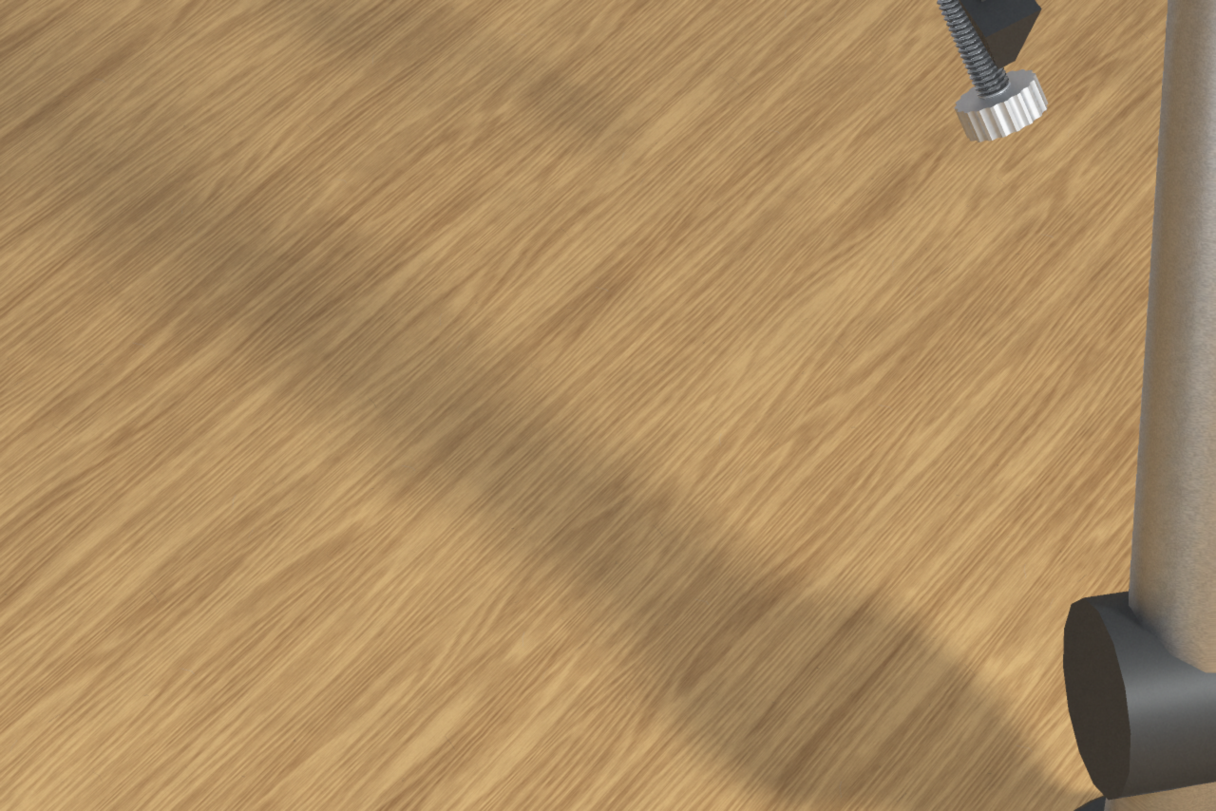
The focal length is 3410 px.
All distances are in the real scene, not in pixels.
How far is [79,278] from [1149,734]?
83.0 cm

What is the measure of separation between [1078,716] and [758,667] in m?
0.265

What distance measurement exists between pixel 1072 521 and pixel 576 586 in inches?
11.29

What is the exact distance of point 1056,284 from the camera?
210.3cm

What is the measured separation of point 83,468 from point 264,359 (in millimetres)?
139

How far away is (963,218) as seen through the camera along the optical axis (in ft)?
7.066

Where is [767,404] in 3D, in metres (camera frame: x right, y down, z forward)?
(0.094, -0.001, 2.014)

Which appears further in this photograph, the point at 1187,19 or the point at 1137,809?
the point at 1137,809

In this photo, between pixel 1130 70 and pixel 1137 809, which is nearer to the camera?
pixel 1137 809

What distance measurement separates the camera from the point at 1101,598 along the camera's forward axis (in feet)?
5.197

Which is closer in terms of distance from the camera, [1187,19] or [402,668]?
[1187,19]

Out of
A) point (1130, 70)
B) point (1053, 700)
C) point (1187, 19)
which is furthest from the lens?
point (1130, 70)

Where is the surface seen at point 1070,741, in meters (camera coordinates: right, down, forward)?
(0.245, 0.178, 1.802)

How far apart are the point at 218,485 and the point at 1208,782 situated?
641 millimetres

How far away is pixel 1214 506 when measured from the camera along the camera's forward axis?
150.3 cm

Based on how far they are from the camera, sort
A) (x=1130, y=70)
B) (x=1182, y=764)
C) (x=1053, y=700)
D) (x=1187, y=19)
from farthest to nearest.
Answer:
(x=1130, y=70) → (x=1053, y=700) → (x=1182, y=764) → (x=1187, y=19)

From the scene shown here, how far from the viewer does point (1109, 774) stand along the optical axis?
158.6 centimetres

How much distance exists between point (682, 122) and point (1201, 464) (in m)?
0.797

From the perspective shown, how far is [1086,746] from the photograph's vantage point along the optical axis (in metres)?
1.615

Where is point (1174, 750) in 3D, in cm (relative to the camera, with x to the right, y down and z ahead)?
(25.9, 15.8, 155.4)

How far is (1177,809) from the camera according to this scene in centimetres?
160.3

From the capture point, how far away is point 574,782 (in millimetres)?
1778

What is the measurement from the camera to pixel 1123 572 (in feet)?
6.244
